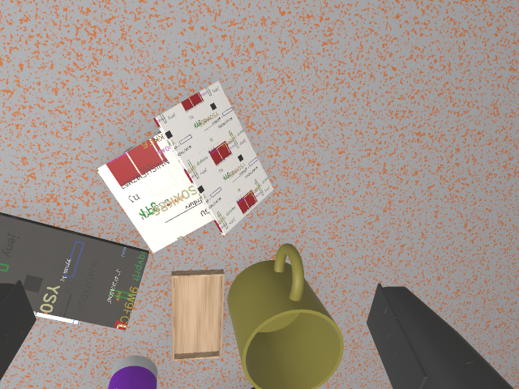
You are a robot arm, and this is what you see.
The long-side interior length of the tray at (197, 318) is 4 inches.
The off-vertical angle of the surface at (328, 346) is 0°.
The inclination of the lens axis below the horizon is 69°.
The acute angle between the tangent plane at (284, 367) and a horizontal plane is 90°.
